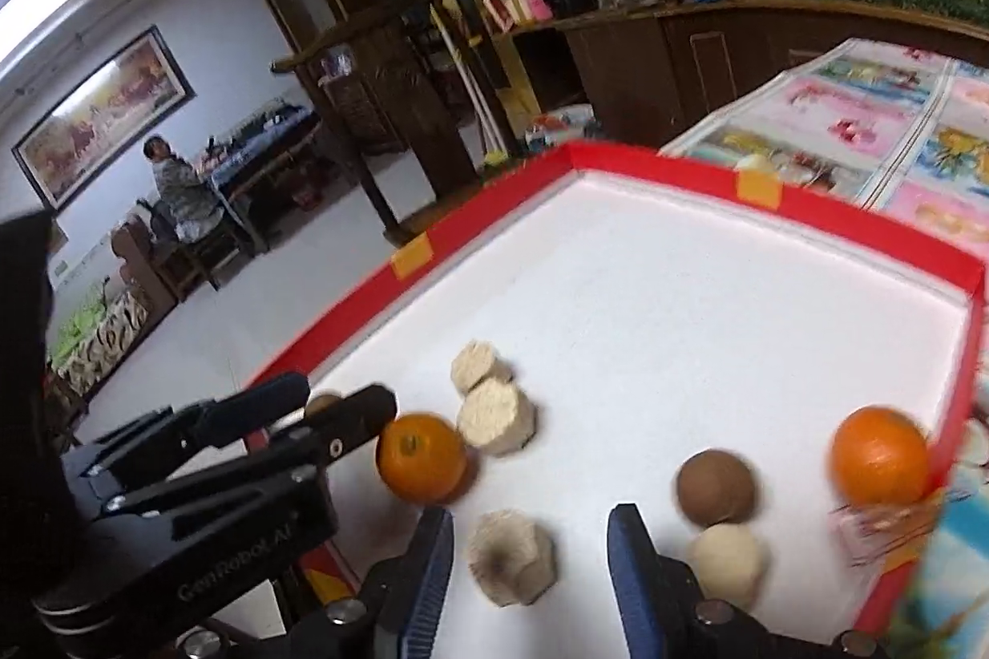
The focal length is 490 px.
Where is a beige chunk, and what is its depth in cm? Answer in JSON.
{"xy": [513, 568], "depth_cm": 13.5}
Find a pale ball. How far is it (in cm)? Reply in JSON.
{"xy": [729, 562], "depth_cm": 12.0}
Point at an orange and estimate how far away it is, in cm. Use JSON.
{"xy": [422, 458], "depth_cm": 16.4}
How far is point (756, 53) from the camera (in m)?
1.037
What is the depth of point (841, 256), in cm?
19.5
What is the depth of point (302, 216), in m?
3.320
